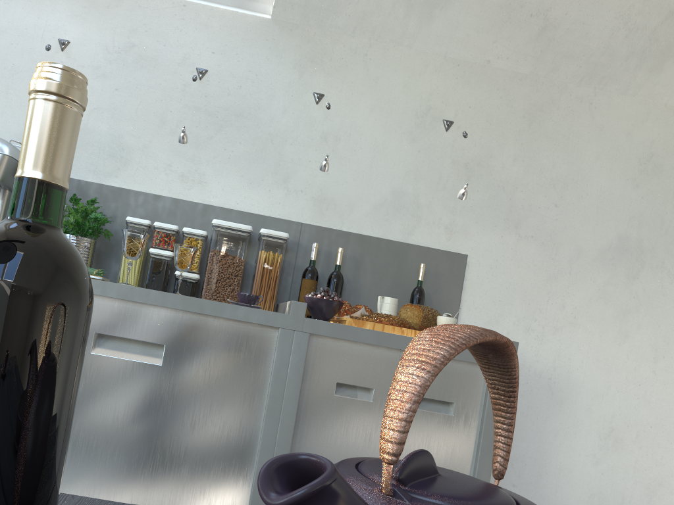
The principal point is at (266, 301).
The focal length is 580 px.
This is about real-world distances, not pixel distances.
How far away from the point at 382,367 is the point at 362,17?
5.19ft

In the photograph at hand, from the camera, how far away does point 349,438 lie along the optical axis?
200 centimetres

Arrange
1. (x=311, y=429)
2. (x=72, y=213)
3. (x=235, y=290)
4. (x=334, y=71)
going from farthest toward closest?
(x=334, y=71)
(x=235, y=290)
(x=72, y=213)
(x=311, y=429)

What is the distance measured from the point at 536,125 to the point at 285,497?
9.50 feet

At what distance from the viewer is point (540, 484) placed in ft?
8.57

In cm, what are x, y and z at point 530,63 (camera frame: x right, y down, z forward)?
(122, -109, 263)

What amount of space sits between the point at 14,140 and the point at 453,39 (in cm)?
194

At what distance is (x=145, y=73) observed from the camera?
253 centimetres

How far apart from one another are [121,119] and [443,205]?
1.48 meters

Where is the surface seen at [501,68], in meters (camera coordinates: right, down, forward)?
(1.10, -1.08, 2.65)

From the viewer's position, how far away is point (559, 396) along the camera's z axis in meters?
2.63

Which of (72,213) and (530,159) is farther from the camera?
(530,159)

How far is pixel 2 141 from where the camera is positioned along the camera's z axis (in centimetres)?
213

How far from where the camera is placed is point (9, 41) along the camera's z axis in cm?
249

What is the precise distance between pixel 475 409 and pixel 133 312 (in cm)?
124

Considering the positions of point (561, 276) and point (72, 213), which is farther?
point (561, 276)

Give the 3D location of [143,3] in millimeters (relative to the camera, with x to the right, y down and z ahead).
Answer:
(-527, -1315, 2539)

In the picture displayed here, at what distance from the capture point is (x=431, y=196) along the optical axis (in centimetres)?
261

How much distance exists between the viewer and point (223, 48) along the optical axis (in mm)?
2559

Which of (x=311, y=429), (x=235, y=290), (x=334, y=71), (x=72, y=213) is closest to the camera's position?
(x=311, y=429)

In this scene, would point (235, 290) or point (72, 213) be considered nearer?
point (72, 213)

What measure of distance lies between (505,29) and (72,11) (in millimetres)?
1901

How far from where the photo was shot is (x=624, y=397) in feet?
8.72
